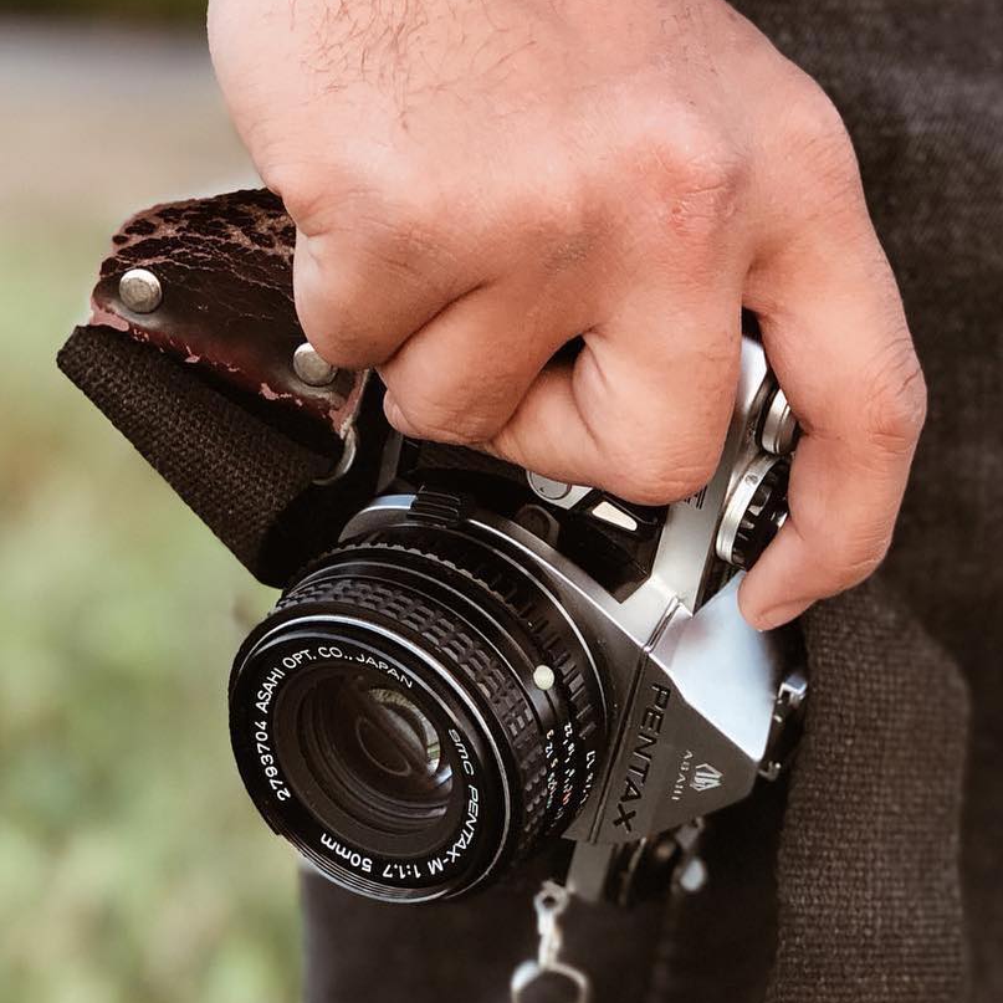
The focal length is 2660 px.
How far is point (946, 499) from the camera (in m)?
0.534
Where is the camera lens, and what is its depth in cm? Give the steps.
Position in the image: (415, 715)
Edge pixels: (234, 742), (595, 689)
Apparent size = √((595 - 234)² + (742 - 689)²) = 365 px
Real size ≈ 6.5 cm
Distance from the camera = focal length × real size / apparent size = 2660 × 6.5 / 365 = 47.4 cm
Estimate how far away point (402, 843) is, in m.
0.481
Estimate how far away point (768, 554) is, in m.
0.462
